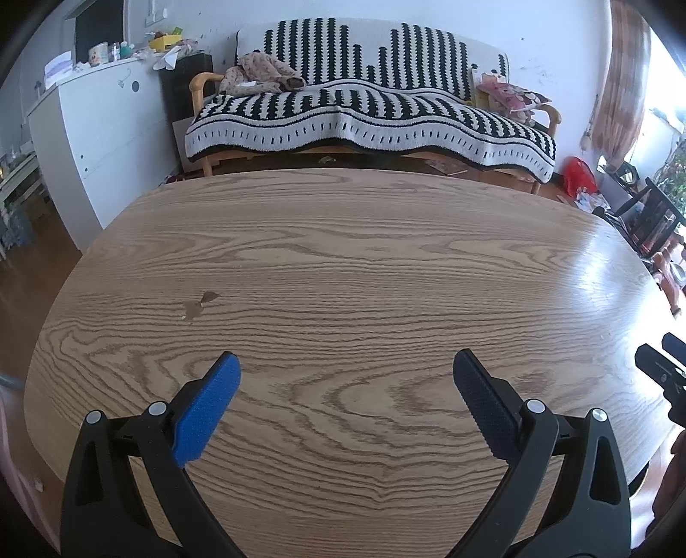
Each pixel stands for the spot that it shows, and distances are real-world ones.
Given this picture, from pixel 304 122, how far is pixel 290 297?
831mm

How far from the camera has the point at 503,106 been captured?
3.087 ft

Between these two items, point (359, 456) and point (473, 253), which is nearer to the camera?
point (359, 456)

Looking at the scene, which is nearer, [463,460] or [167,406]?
[167,406]

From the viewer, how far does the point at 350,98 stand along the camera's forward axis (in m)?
0.831

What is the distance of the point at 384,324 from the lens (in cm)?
22.6

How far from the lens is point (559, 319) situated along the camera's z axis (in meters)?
0.229

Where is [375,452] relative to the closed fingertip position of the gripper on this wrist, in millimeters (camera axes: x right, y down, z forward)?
(21, 85, 23)

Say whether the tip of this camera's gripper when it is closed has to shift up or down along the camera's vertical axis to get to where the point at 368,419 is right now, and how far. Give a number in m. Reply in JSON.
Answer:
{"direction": "down", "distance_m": 0.066}

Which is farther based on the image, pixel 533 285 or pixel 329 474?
pixel 533 285

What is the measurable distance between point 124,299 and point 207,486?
0.225m

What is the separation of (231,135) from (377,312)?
0.958 meters

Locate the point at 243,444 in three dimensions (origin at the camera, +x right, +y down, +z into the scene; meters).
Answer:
(-0.072, 0.117, 0.151)

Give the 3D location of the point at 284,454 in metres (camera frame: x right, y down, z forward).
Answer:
(-0.042, 0.120, 0.150)

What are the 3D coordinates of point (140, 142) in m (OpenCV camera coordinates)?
(-1.077, -0.719, 0.932)

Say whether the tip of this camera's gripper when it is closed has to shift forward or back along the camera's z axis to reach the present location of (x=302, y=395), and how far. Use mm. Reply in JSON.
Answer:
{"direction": "forward", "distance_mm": 50}

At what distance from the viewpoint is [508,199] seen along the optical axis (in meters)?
0.404

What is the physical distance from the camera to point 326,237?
0.993ft

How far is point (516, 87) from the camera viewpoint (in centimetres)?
88.2

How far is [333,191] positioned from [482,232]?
0.724 feet

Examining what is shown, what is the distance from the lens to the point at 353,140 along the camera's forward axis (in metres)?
0.877

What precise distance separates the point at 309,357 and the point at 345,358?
29 mm

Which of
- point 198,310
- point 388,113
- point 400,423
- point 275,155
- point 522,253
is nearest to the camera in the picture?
point 400,423

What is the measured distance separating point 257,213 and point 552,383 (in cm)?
39.7

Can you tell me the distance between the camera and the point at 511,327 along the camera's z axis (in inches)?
8.82

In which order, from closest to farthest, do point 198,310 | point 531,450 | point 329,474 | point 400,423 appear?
point 531,450 < point 329,474 < point 400,423 < point 198,310

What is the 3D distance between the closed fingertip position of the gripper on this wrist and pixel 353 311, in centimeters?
10.4
